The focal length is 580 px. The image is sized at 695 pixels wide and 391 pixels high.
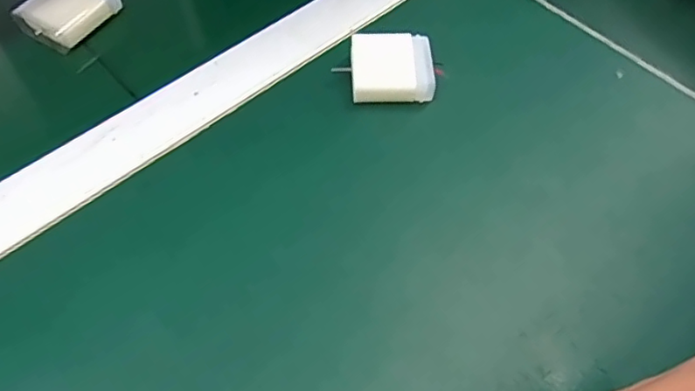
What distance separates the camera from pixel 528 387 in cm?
26.0

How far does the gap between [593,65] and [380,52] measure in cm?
14.0

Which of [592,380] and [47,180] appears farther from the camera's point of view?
[47,180]

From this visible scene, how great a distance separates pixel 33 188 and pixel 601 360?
11.57 inches

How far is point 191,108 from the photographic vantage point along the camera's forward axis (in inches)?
13.32

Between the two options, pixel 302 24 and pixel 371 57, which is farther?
pixel 302 24

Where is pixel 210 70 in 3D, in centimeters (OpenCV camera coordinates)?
(-8.4, -7.6, 35.4)

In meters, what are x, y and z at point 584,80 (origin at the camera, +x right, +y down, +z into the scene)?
(0.149, -0.072, 0.363)

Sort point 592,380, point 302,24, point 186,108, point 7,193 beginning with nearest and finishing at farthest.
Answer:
point 592,380, point 7,193, point 186,108, point 302,24

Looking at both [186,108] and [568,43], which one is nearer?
[186,108]

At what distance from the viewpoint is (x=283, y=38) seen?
1.211 feet

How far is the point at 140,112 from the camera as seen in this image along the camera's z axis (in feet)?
1.100

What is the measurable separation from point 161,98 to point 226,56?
0.049 meters

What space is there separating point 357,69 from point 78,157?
163 mm

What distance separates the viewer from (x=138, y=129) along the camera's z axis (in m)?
0.330

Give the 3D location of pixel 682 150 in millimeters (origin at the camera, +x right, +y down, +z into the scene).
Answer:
(192, -26, 331)

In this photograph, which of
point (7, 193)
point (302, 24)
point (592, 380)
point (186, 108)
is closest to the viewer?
point (592, 380)

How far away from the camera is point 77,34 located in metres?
0.363

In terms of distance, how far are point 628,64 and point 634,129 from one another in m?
0.053

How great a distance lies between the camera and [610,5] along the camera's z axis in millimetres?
408

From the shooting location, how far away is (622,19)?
0.399 meters

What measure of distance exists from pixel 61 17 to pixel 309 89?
16.0 cm

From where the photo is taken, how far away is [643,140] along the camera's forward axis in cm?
33.6
